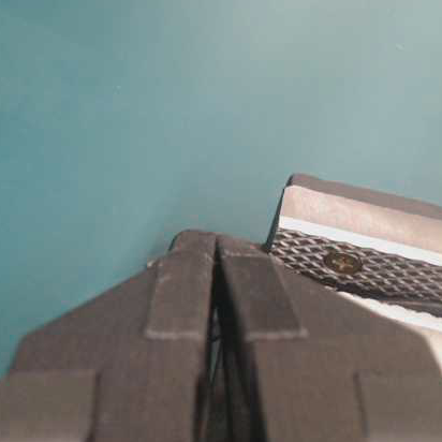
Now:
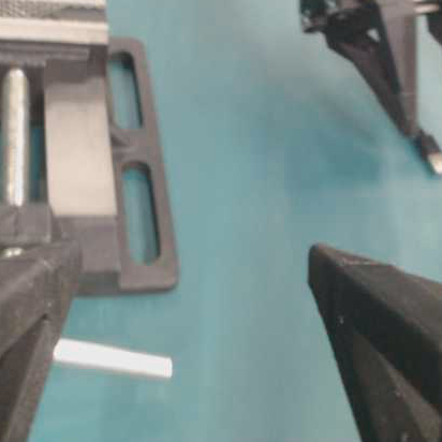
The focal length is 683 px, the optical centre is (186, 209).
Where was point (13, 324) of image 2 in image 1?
on the gripper
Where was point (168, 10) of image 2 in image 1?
out of view
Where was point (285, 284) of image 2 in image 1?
out of view
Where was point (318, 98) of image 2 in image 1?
out of view
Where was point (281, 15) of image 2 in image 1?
out of view
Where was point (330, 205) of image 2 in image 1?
out of view
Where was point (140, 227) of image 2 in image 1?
out of view
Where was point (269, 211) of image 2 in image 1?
out of view
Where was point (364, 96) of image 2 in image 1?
out of view
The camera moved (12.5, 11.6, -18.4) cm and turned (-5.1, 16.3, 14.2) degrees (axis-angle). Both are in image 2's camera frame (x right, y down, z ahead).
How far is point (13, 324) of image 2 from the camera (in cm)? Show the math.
Match in image 1: it moves with the camera, so can't triangulate
Depth ≈ 12.1 cm
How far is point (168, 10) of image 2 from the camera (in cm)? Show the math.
Match in image 1: out of view, so can't triangulate
Depth ≈ 49.3 cm
